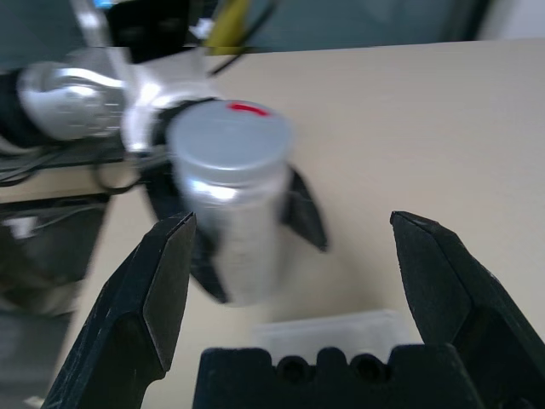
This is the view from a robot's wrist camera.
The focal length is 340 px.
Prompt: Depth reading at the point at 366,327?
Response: Estimated at 251 millimeters.

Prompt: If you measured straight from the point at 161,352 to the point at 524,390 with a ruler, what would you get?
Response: My estimate is 78 millimeters.

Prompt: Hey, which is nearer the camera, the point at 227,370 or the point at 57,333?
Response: The point at 227,370 is closer.

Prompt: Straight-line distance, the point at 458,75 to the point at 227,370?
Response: It's about 668 millimeters.

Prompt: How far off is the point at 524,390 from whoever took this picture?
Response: 66 millimeters or so.

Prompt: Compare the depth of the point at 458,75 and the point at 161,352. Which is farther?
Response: The point at 458,75 is the more distant one.

